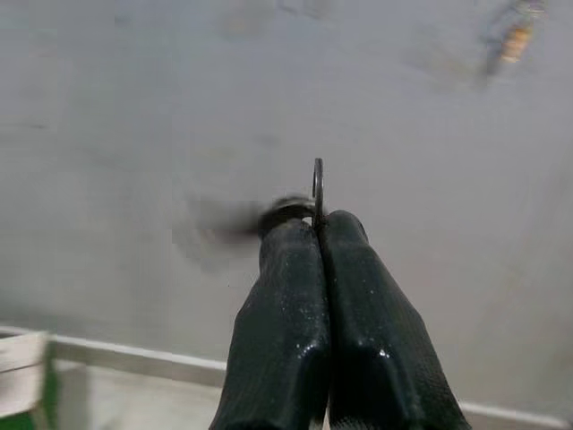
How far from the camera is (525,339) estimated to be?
2.448 feet

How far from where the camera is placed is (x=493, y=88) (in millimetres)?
488

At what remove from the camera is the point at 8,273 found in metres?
0.815

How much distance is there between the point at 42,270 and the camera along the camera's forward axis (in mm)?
799

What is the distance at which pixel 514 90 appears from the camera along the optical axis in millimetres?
486

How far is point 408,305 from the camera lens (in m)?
0.065

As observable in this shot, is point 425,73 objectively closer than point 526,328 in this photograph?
Yes

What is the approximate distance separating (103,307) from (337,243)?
0.887 metres

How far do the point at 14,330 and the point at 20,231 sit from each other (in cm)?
30.3

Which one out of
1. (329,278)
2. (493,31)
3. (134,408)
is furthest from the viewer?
(134,408)

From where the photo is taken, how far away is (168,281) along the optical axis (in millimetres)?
765

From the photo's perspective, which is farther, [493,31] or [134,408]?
[134,408]

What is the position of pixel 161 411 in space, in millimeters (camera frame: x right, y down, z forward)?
(-287, 468, 830)

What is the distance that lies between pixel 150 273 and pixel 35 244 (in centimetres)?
26.2

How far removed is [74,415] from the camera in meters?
0.814

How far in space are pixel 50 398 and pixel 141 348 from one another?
197mm

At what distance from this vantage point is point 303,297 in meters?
0.062

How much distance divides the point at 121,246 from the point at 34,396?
338 millimetres

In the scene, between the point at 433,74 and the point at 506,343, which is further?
the point at 506,343

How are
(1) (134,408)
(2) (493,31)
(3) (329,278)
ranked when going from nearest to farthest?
(3) (329,278), (2) (493,31), (1) (134,408)

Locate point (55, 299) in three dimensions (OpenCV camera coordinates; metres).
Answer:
(-0.534, 0.210, 0.832)

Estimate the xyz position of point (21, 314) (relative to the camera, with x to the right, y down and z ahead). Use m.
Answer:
(-0.638, 0.256, 0.870)

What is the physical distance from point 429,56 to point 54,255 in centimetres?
81.5
